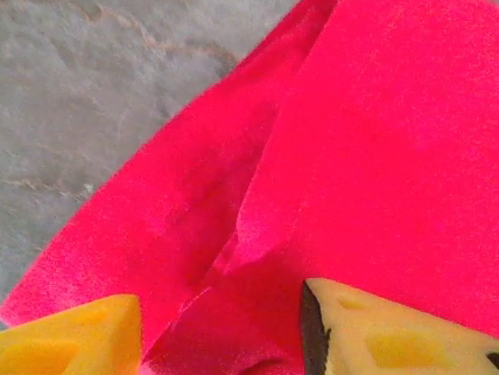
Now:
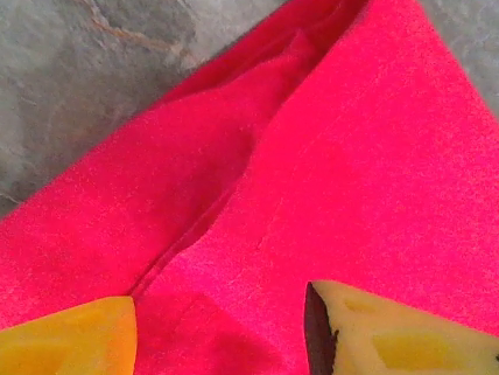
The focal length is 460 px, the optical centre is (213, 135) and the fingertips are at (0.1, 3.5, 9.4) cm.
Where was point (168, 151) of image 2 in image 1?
[211, 139]
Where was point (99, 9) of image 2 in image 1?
[147, 30]
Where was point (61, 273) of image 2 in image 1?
[130, 255]
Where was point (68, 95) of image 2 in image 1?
[130, 104]
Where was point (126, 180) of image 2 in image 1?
[177, 170]
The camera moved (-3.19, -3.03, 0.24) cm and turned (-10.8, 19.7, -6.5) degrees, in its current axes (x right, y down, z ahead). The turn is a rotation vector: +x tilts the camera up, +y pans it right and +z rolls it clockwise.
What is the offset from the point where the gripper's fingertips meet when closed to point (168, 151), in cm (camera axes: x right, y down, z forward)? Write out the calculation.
In image 1: (211, 139)
Lens distortion: small
Without the rotation = (211, 139) rotated by (10.8, -19.7, 6.5) degrees = (49, 38)
Parallax in x = 49 - 168 = -119 px
Pixels from centre = 49 - 213 = -164 px
Depth = (focal length × move right - pixels from centre × move ahead) / parallax = (460 × (-3.19) - (-164) × 0.24) / (-119) = (-1467.4 - (-39.36)) / (-119) = -1428.04 / (-119) = 12.0 cm
Right of the camera = (x - centre x) × depth / focal length = (168 - 213) × 12.0 / 460 = -1.2 cm
Down from the camera = (y - centre y) × depth / focal length = (151 - 135) × 12.0 / 460 = 0.4 cm
Offset = (right, down, depth) - fingertips = (-1.2, 0.4, 12.0) - (0.1, 3.5, 9.4) = (-1.3, -3.1, 2.6) cm
Would closing now pinch that exact spot? no
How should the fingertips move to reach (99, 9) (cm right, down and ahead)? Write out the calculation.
In image 1: (147, 30)
Lens distortion: small
Without the rotation = (147, 30) rotated by (10.8, -19.7, 6.5) degrees = (-21, -105)
Parallax in x = -21 - 99 = -120 px
Pixels from centre = -21 - 213 = -234 px
Depth = (focal length × move right - pixels from centre × move ahead) / parallax = (460 × (-3.19) - (-234) × 0.24) / (-120) = (-1467.4 - (-56.16)) / (-120) = -1411.24 / (-120) = 11.8 cm
Right of the camera = (x - centre x) × depth / focal length = (99 - 213) × 11.8 / 460 = -2.9 cm
Down from the camera = (y - centre y) × depth / focal length = (9 - 135) × 11.8 / 460 = -3.2 cm
Offset = (right, down, depth) - fingertips = (-2.9, -3.2, 11.8) - (0.1, 3.5, 9.4) = (-3.0, -6.7, 2.4) cm
Would closing now pinch that exact spot? no
